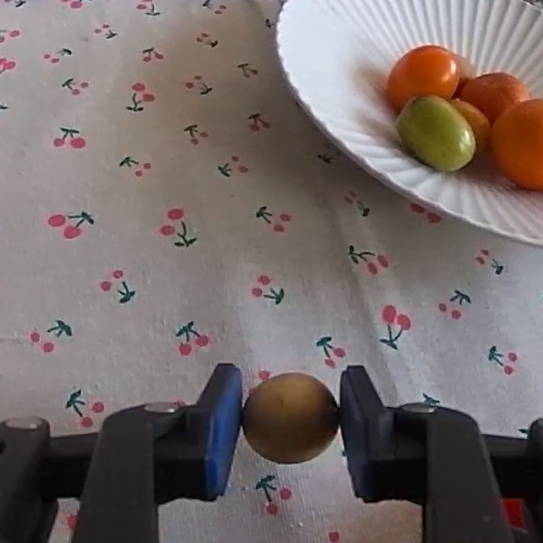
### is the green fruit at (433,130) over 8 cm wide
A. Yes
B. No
B.

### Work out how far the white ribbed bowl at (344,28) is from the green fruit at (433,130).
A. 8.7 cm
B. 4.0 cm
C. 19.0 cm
A.

